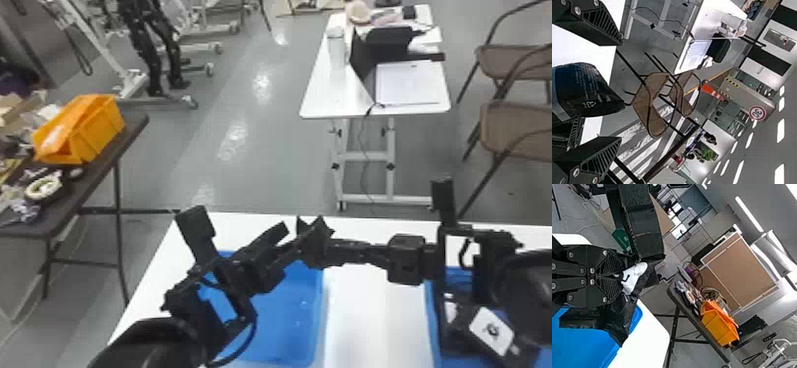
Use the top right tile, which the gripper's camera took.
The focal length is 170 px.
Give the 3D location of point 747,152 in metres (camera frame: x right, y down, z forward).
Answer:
(2.851, 2.348, 6.311)

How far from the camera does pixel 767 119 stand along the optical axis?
6.935m

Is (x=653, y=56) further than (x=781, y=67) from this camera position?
No

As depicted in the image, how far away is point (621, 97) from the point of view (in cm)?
210.9

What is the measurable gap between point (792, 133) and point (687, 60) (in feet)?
13.763

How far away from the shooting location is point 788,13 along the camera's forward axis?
25.417 feet

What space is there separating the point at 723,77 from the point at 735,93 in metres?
0.999

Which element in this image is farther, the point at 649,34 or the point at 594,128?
the point at 649,34

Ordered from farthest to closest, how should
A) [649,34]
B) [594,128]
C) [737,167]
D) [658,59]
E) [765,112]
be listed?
[737,167] → [765,112] → [658,59] → [649,34] → [594,128]

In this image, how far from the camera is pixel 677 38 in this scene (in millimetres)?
1219

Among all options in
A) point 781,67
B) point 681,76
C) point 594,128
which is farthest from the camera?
point 781,67

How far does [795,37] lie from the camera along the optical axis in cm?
782.8

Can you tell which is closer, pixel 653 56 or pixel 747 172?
pixel 653 56

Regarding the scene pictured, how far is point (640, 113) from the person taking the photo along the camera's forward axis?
161.5 cm

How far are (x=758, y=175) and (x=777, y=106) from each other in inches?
157.80

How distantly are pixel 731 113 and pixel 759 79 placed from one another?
8.430 ft

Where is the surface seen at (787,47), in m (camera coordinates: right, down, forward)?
(5.767, -2.256, 8.121)

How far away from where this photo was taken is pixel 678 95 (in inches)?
77.46

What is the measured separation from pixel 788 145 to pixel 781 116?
2012 mm

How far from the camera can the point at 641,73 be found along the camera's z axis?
2137 mm

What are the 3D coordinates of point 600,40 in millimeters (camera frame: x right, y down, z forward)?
(-72, -50, 164)

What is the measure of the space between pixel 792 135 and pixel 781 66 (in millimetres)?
5852

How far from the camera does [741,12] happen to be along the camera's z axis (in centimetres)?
160.9
